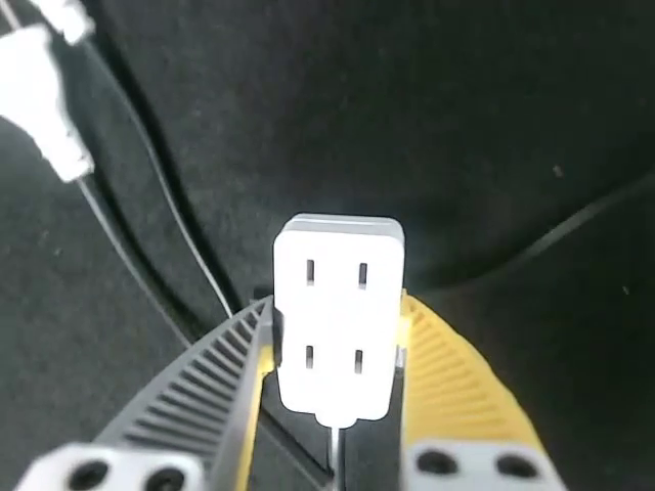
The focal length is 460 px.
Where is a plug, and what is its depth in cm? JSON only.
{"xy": [33, 99], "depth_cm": 11.5}
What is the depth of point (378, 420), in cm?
16.4
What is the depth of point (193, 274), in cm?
14.3
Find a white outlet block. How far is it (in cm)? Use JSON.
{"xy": [340, 265], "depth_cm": 10.8}
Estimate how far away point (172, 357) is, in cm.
15.5
